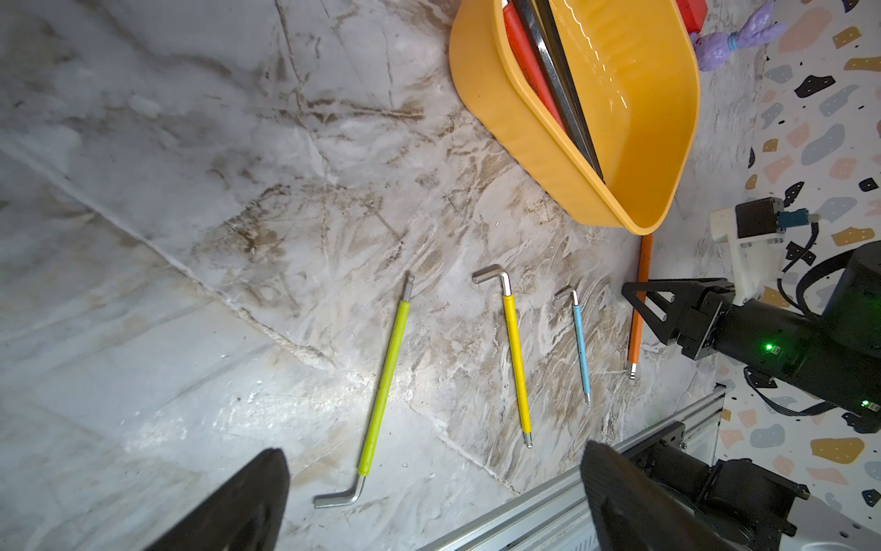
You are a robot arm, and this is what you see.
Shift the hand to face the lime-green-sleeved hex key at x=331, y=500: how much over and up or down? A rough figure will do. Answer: Left: 3 in, down: 5 in
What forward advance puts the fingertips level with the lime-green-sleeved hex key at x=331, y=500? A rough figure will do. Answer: About 3 in
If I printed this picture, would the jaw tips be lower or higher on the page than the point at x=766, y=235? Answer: Lower
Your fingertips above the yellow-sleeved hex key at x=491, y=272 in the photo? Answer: No
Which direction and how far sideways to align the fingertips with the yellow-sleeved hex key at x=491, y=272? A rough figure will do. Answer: Right: 2 in
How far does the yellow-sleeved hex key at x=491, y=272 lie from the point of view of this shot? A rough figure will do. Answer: About 10 in
